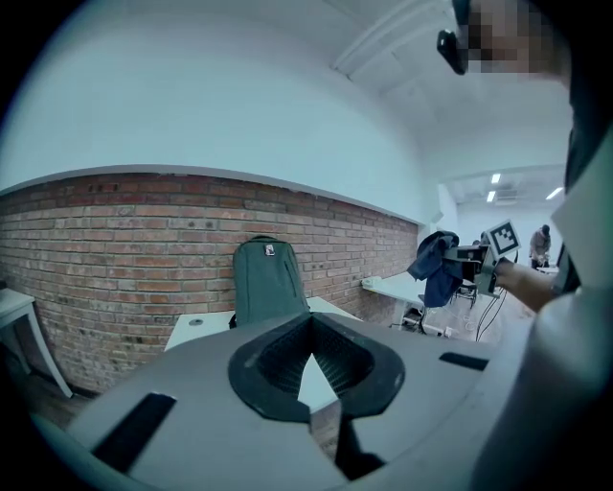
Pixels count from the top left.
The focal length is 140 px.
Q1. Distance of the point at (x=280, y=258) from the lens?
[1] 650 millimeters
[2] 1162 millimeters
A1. 1

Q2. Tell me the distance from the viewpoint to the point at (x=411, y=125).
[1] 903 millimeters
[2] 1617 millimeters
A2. 2

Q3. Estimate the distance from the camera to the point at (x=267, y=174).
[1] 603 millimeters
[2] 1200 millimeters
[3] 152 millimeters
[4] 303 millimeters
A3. 1

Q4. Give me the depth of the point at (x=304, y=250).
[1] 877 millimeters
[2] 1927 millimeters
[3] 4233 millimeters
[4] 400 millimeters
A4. 1

